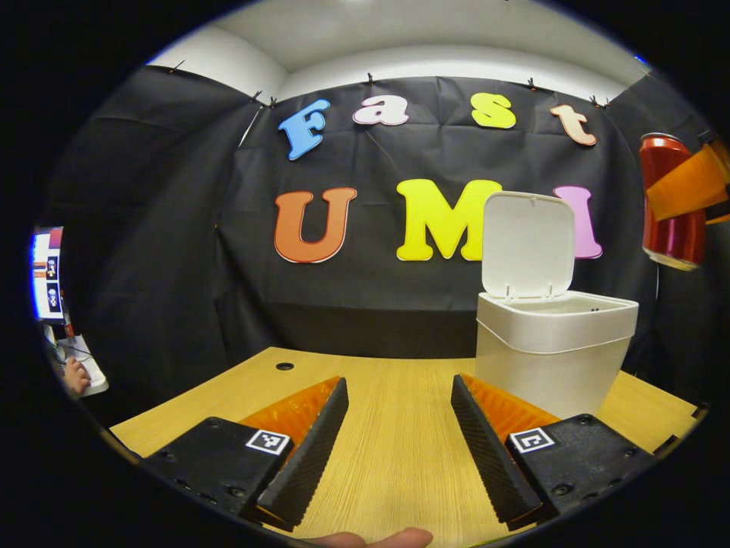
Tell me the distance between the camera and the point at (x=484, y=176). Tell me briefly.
About 25.8 inches.
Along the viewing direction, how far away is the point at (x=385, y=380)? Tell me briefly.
Close to 20.4 inches.
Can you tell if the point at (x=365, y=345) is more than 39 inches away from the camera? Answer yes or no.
no
